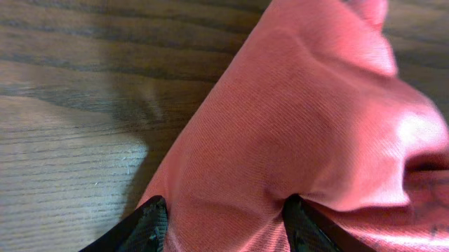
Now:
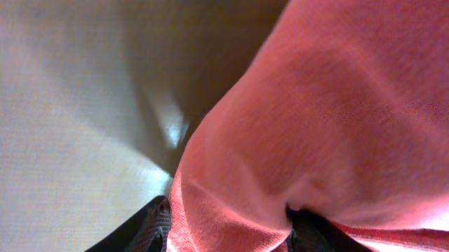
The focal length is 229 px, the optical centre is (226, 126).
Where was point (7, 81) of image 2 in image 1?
out of view
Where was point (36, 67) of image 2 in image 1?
[1, 170]
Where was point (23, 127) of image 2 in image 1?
out of view
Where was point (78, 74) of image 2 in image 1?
[38, 171]
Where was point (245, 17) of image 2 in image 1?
[165, 120]
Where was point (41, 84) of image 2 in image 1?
[5, 182]
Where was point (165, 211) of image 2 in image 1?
on the gripper
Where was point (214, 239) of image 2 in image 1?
out of view
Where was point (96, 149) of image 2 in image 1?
[54, 227]
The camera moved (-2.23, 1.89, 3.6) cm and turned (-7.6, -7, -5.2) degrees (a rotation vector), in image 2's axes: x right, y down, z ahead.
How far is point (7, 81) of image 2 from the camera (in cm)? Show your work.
Same point in image 1: out of view, so can't triangulate
Estimated depth: about 8.6 cm
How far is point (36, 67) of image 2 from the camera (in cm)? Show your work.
Same point in image 1: (1, 170)
Lens distortion: small
Without the rotation = (1, 170) rotated by (7.6, 7, 5.2) degrees = (51, 119)
Shift in y = 119 - 67 = 52 px
Pixels from centre = 119 - 126 = -7 px
Depth = (focal length * move down - pixels from centre * move ahead) / shift = (229 * 1.89 - (-7) * 3.6) / 52 = (432.81 - (-25.2)) / 52 = 458.01 / 52 = 8.8 cm
